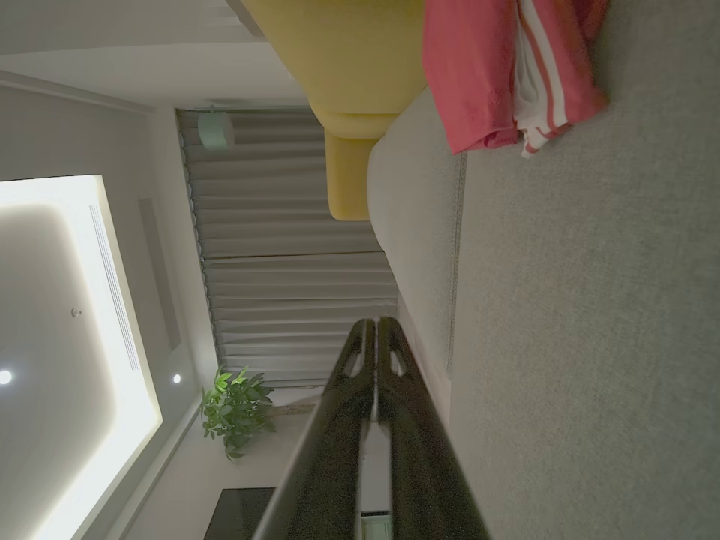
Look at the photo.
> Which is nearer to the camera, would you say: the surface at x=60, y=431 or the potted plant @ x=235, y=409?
The surface at x=60, y=431
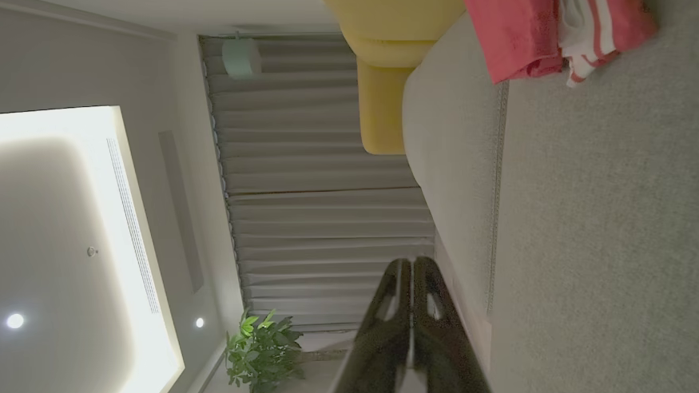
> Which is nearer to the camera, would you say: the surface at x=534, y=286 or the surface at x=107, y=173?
The surface at x=534, y=286
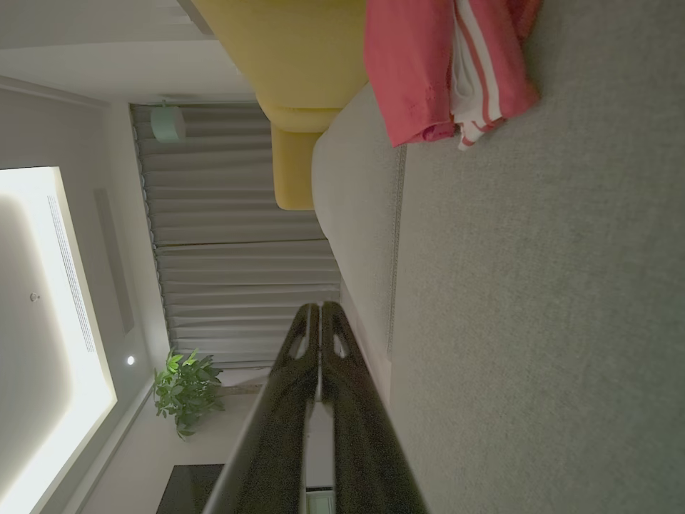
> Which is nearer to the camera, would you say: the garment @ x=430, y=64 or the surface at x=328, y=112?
The garment @ x=430, y=64
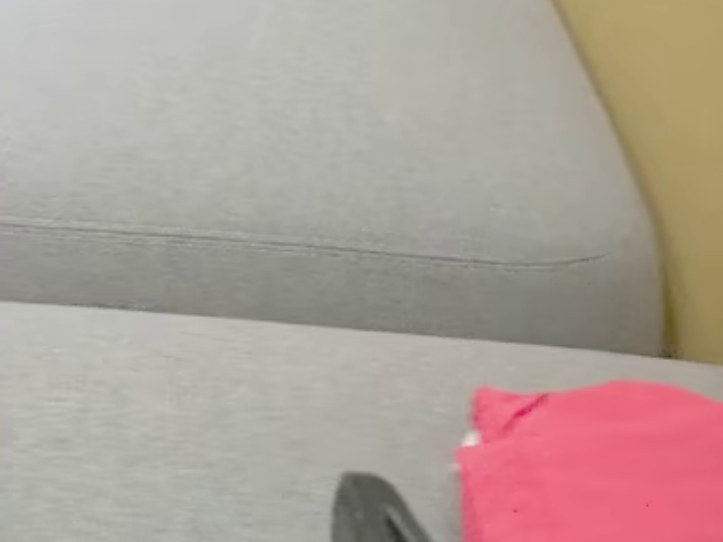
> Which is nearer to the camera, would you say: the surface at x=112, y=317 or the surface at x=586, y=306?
The surface at x=112, y=317
